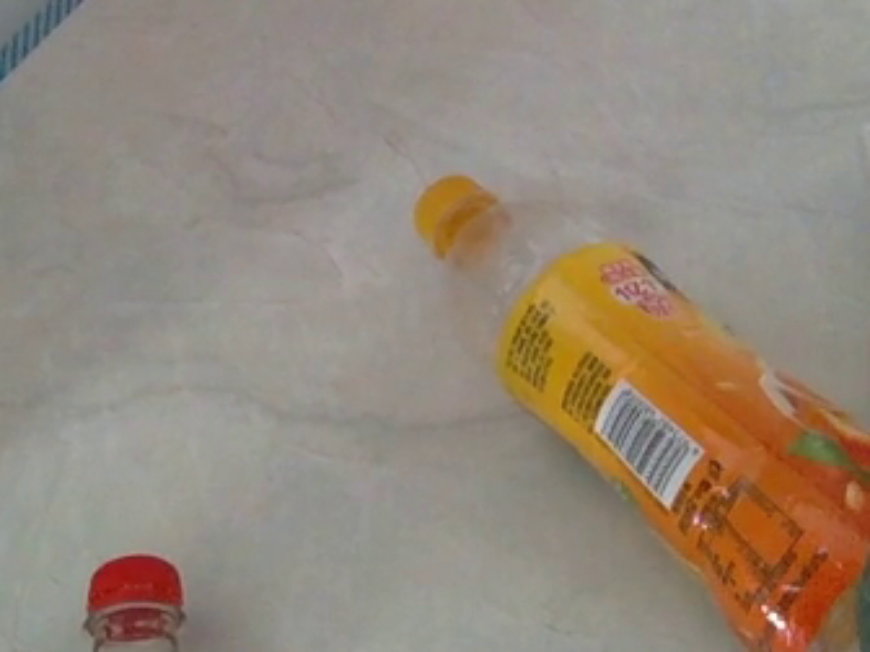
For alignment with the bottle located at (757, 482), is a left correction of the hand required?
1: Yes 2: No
2
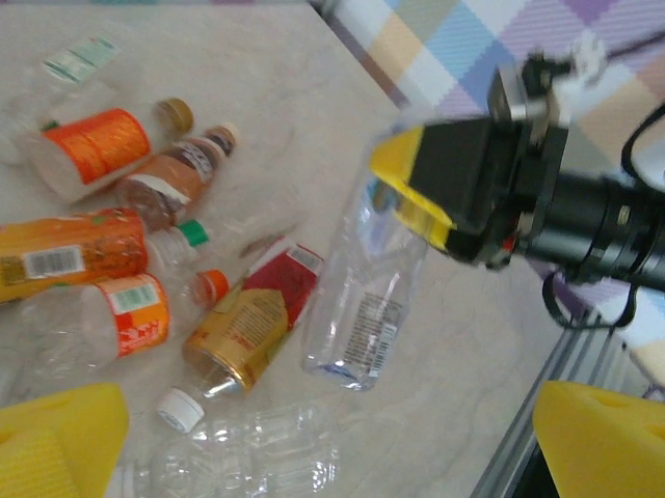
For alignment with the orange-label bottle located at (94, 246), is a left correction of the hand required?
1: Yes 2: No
1
